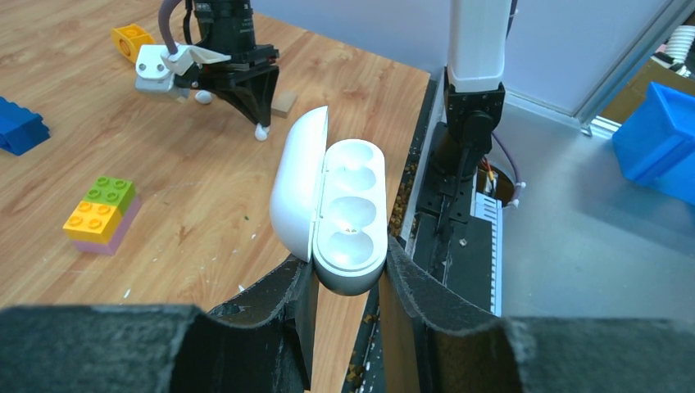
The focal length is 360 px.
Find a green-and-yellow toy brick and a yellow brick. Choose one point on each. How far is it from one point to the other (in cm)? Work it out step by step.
Green-and-yellow toy brick: pixel (111, 191), depth: about 33.6 cm
Yellow brick: pixel (93, 223), depth: about 31.1 cm
Difference in the image plane: about 2.8 cm
Depth difference = 33.6 - 31.1 = 2.5 cm
Total distance = sqrt(difference in the image plane^2 + depth difference^2) = sqrt(2.8^2 + 2.5^2) = 3.8 cm
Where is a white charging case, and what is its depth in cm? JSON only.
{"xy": [329, 188], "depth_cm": 12.7}
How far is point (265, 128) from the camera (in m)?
0.471
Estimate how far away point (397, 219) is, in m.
0.451
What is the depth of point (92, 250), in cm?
33.1
